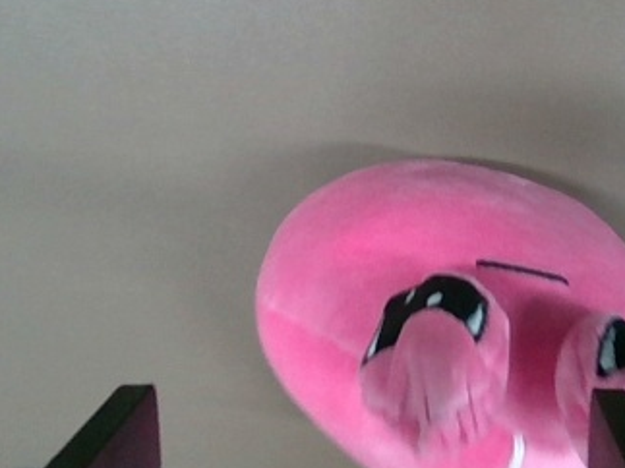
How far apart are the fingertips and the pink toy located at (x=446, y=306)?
77mm

